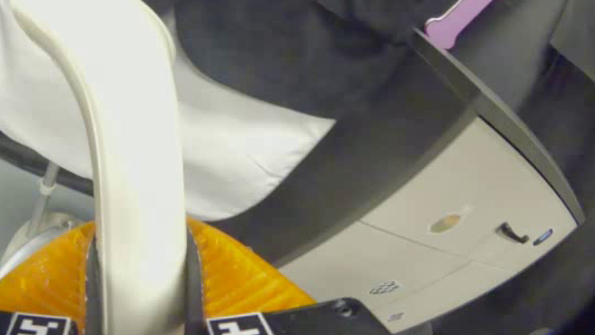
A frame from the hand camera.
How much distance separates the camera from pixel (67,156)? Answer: About 28.8 centimetres.
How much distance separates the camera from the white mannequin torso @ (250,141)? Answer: About 30.5 centimetres.
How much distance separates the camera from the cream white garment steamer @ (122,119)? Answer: About 10.4 centimetres.
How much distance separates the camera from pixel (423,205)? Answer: About 31.6 centimetres.
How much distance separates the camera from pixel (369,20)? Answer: About 24.7 centimetres.
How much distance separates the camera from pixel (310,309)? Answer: About 8.8 centimetres.
